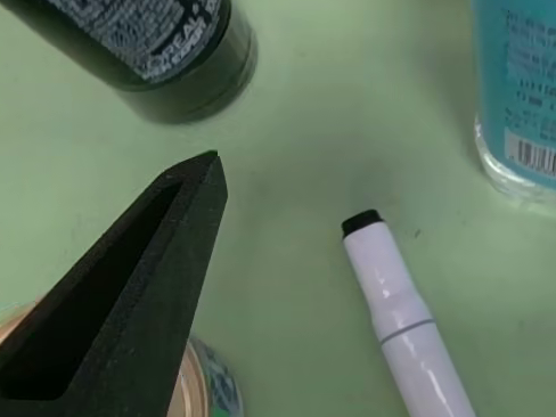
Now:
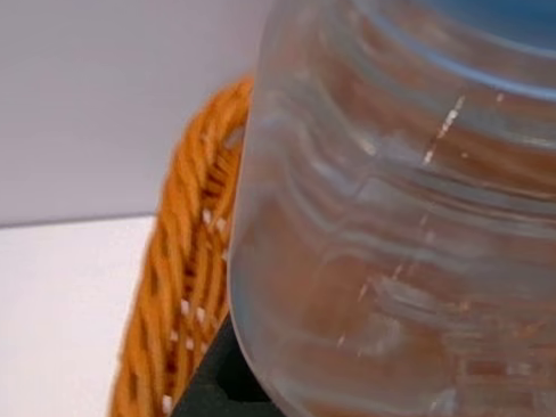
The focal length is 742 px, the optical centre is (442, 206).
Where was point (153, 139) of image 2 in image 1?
out of view
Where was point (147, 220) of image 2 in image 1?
out of view
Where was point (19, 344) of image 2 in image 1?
out of view
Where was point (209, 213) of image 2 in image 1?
out of view
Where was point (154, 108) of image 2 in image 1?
out of view
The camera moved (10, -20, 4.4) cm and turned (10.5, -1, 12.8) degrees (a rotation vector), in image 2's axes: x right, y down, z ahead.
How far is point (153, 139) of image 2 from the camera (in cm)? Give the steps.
In image 1: out of view, so can't triangulate
Depth by eye ≈ 26.8 cm
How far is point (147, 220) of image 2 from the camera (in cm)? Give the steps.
In image 1: out of view, so can't triangulate
Depth by eye ≈ 31.8 cm
